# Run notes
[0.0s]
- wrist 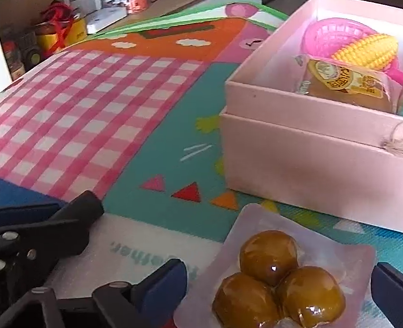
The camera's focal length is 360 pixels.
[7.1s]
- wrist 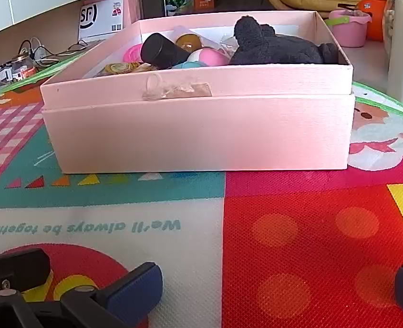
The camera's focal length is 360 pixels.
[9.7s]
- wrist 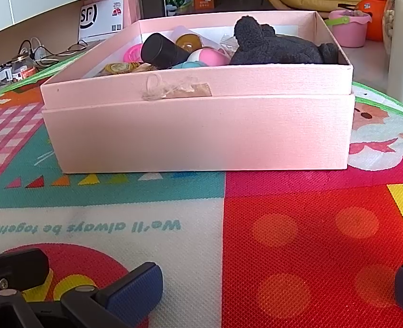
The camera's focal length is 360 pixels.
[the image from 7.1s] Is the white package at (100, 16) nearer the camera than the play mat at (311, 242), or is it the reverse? The play mat
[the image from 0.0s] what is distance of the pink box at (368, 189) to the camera 15 cm
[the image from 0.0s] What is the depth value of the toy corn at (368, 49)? 25 cm
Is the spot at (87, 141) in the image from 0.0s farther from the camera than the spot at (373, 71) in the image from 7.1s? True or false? False
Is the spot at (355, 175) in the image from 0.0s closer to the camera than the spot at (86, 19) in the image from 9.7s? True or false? True
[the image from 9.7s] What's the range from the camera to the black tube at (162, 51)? 24 cm
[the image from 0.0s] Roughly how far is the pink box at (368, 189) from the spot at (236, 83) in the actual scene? 8 cm
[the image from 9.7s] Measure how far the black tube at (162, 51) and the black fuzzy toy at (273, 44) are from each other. 8 cm
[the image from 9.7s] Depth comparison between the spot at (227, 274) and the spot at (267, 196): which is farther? The spot at (267, 196)
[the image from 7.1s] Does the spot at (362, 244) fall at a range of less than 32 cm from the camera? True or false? True
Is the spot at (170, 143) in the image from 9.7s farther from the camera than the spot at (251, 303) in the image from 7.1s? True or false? True
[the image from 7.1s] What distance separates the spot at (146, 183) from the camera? 22 cm
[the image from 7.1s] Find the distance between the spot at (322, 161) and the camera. 20 cm
